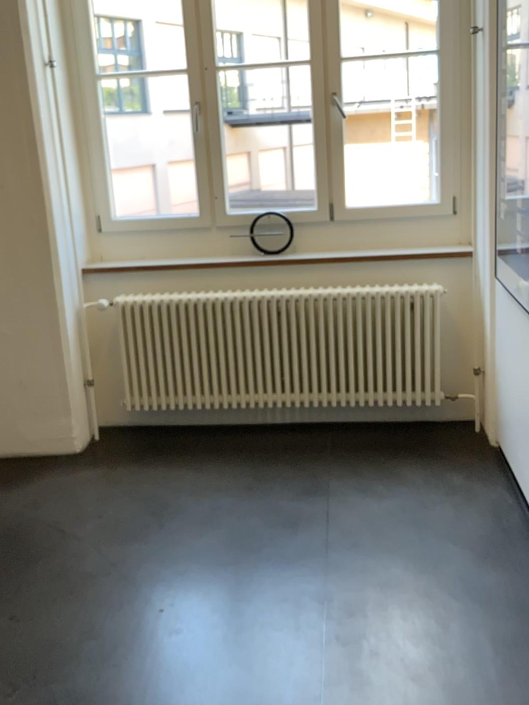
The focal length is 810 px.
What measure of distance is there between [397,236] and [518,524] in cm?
159

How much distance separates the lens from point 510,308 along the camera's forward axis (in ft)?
10.5

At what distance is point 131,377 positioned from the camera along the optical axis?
164 inches

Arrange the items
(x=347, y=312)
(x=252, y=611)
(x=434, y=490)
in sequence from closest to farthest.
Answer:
1. (x=252, y=611)
2. (x=434, y=490)
3. (x=347, y=312)

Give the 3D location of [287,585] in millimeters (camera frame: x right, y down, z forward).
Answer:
(76, 794, 2830)

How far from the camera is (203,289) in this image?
413cm

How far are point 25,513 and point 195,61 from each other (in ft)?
7.44

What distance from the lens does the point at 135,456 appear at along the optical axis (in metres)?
4.01

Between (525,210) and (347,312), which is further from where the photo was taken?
(347,312)

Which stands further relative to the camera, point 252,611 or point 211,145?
point 211,145

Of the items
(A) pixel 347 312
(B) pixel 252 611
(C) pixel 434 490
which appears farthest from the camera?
(A) pixel 347 312

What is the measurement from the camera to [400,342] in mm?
4029

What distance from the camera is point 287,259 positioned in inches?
161

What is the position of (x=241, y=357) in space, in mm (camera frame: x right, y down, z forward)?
(-116, 25, 4071)

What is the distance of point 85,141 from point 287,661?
2.76m

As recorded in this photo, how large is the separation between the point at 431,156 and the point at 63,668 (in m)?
2.87

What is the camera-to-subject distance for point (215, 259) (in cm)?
413

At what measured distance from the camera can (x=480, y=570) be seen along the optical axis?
9.35 ft

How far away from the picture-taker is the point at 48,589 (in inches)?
113

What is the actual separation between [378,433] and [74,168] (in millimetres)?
2041

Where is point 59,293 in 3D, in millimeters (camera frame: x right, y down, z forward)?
(-981, -283, 3856)

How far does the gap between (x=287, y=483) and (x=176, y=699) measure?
4.57 feet
